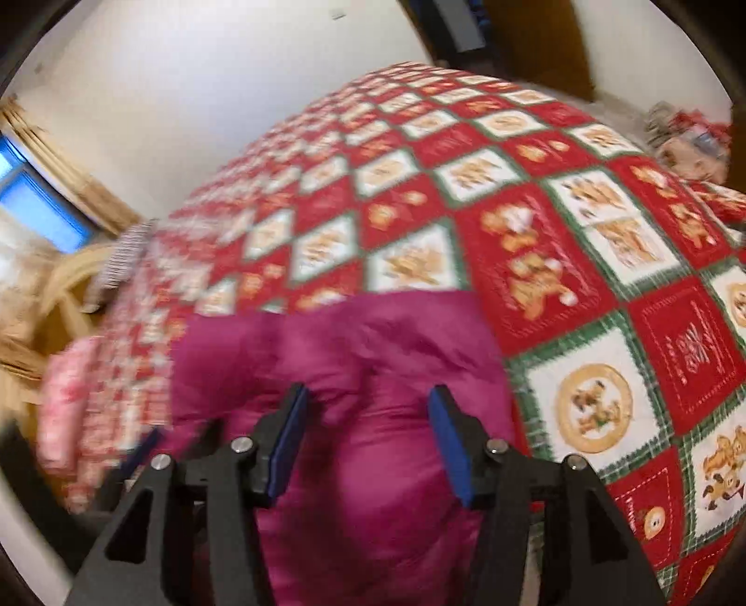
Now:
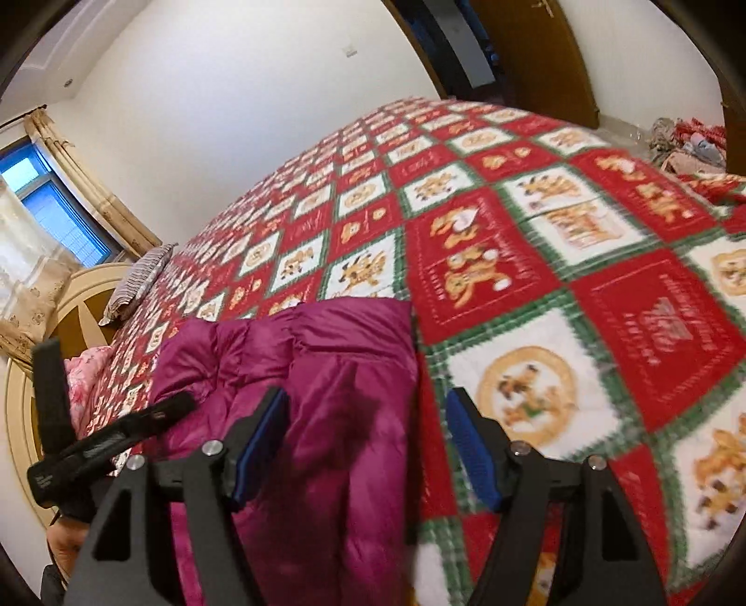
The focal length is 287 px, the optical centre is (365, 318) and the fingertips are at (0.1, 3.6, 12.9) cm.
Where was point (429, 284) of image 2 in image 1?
[495, 290]
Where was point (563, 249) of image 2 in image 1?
[616, 266]
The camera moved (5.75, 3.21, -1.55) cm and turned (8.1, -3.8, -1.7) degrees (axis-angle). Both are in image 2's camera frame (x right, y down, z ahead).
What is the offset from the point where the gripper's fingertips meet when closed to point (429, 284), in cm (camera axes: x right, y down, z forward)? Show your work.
Same point in image 1: (495, 290)
Lens distortion: too large to triangulate
Estimated depth ≈ 18.8 cm
Right of the camera = (x - centre x) · depth / focal length = (429 - 365) · 18.8 / 287 = 4.2 cm
Down from the camera = (y - centre y) · depth / focal length = (284 - 318) · 18.8 / 287 = -2.2 cm
Offset = (right, down, depth) - fingertips = (4.2, -2.2, 18.8) - (0.1, 3.6, 12.9) = (4.1, -5.8, 5.9) cm
Between the fingers? no
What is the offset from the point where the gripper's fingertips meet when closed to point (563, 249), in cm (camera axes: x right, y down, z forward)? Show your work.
Same point in image 1: (616, 266)
Lens distortion: too large to triangulate
Estimated depth ≈ 14.3 cm
Right of the camera ≈ 12.3 cm
Down from the camera ≈ -4.3 cm
Offset = (right, down, depth) - fingertips = (12.3, -4.3, 14.3) - (0.1, 3.6, 12.9) = (12.2, -7.9, 1.4) cm
Between the fingers? no
